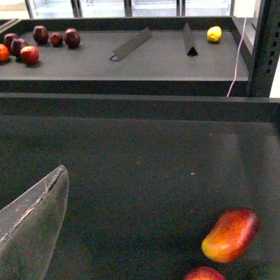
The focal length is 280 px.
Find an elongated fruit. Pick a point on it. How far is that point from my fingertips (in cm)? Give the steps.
Where the fingertips would meet: pixel (181, 178), depth ≈ 10.0 cm
Elongated fruit: pixel (230, 235), depth ≈ 45.7 cm
Ahead = object depth - fingertip depth = 45.7 - 10.0 = 35.7 cm
Right of the fingertips ≈ 10.8 cm
Down from the fingertips ≈ 17.6 cm
Total distance = √(ahead² + right² + down²) = √(35.7² + 10.8² + 17.6²) = 41.2 cm
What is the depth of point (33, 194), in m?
0.08
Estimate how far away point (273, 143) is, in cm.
73.4
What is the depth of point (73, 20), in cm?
151.4
